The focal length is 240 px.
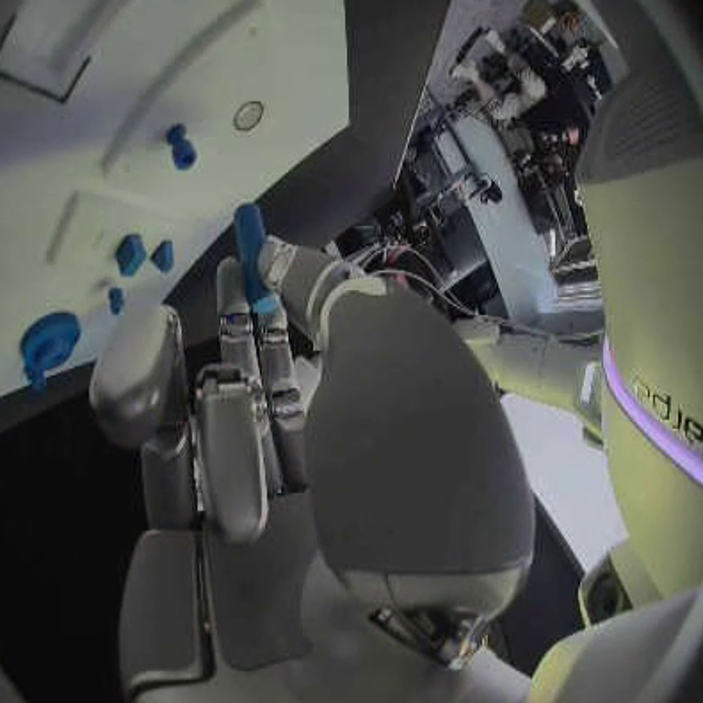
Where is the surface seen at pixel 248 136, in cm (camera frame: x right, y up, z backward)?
(-7.3, 12.8, -13.8)

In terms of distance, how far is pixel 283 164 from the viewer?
0.204 metres

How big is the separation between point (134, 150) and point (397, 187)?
0.577 metres

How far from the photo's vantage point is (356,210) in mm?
527

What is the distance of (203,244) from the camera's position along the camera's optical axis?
22.1cm

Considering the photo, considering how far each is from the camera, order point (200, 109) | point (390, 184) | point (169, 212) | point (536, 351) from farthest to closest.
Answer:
point (390, 184), point (536, 351), point (169, 212), point (200, 109)

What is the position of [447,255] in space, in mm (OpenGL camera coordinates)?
(599, 470, -1379)

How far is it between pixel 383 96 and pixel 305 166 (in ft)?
0.355

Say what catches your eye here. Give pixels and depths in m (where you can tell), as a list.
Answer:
- board (11, 157)
- blue gear (47, 346)
- slim blue peg (250, 244)
- small ring (246, 113)
- short blue stud (180, 145): 0.090 m

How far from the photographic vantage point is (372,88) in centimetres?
18.0

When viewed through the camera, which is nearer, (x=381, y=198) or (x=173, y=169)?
(x=173, y=169)

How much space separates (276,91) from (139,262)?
0.140 meters

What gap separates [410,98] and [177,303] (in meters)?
0.385

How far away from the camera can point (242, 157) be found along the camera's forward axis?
0.507 feet

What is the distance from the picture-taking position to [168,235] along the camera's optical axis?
15.9 cm

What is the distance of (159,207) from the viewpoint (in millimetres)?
127

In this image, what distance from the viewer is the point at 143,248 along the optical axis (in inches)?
5.09
